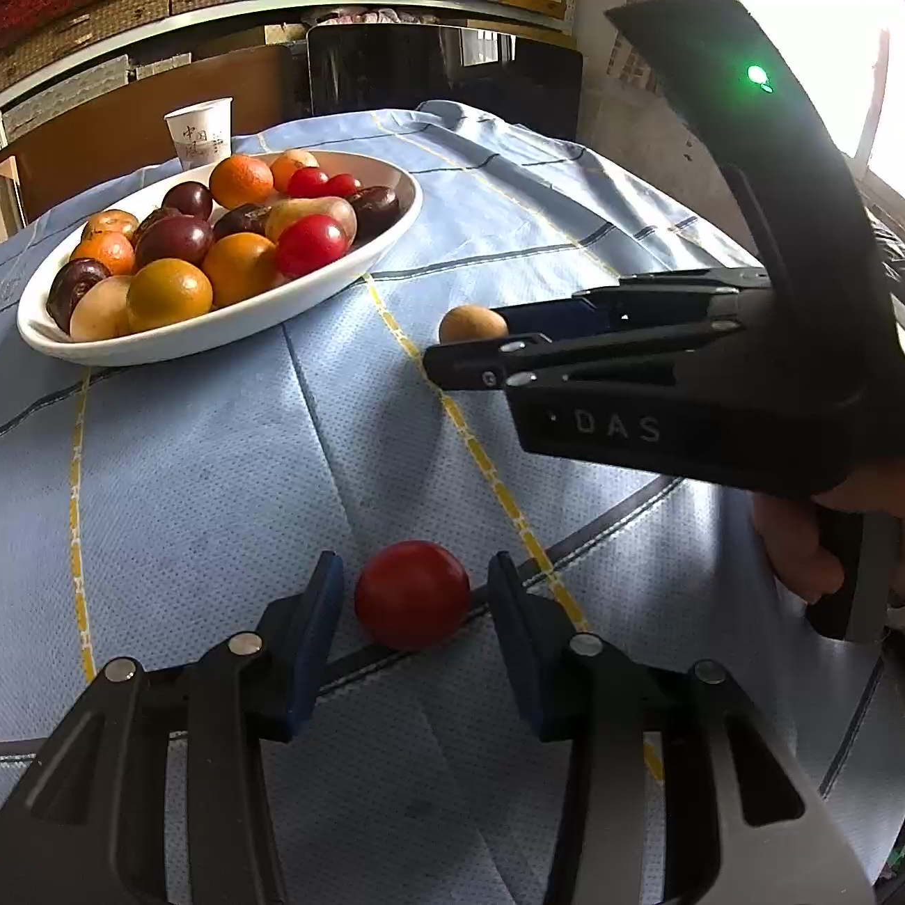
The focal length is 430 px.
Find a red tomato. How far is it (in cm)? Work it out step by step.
Pixel: (414, 589)
Opposite edges: (355, 595), (469, 595)
Span in pixels = 469 − 355 = 114 px
Real span ≈ 3.0 cm
Depth = focal length × real span ÷ span in pixels = 430 × 3.0 ÷ 114 = 11.3 cm
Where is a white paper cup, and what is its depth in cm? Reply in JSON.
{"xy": [202, 127], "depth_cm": 28.6}
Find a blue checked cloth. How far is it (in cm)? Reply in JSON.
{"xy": [209, 473], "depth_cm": 14.3}
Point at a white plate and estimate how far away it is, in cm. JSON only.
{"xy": [225, 325], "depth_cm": 14.4}
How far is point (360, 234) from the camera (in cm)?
20.8
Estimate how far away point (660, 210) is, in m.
0.303
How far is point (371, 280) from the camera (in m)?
0.210
